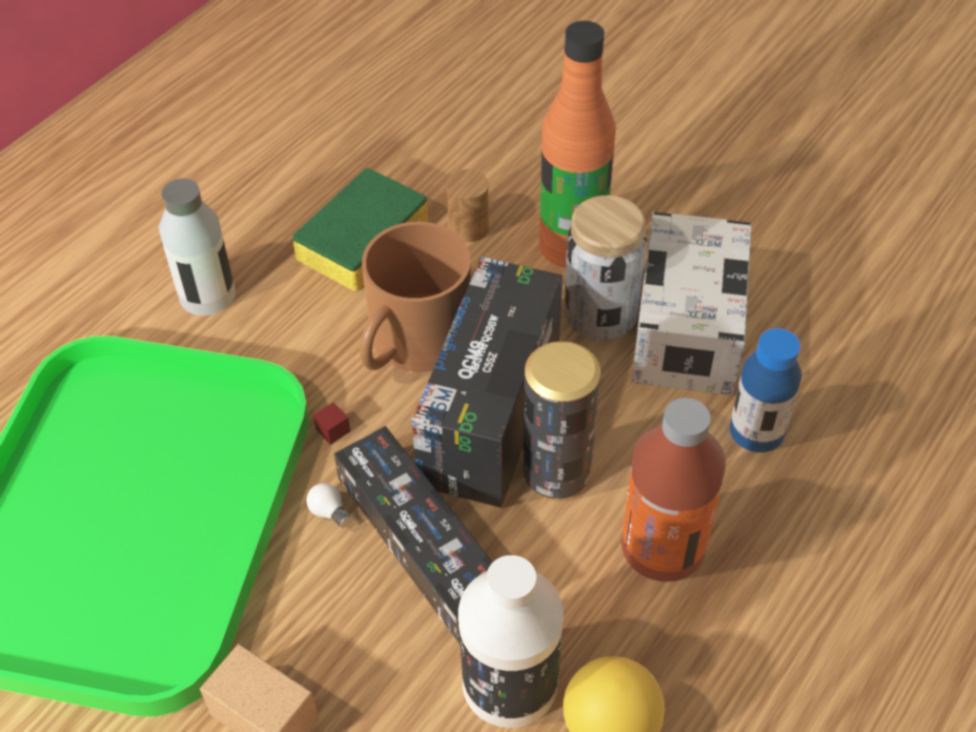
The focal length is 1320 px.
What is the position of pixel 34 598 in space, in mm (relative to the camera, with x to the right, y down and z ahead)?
(-331, 169, 961)

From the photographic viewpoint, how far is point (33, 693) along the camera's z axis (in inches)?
35.90

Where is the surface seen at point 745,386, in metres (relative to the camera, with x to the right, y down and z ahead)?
(0.194, 0.015, 0.993)

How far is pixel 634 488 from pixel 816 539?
6.79 inches

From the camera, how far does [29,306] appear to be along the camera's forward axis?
1.141m

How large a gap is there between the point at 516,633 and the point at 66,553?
14.74 inches

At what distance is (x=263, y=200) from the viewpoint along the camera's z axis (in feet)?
4.002

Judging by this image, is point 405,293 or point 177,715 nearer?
point 177,715

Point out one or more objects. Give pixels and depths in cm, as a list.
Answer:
- tray [137, 518]: 100.3 cm
- cylinder [468, 204]: 114.7 cm

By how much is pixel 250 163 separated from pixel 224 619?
1.624 ft

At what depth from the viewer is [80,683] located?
3.014 ft

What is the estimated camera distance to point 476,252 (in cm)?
117.7

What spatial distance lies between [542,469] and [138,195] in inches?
19.63

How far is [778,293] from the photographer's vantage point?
1.143 m

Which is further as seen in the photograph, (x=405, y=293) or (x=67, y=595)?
(x=405, y=293)

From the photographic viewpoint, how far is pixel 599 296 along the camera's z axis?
106.3cm

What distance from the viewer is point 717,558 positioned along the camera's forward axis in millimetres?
980

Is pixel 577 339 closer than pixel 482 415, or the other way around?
pixel 482 415
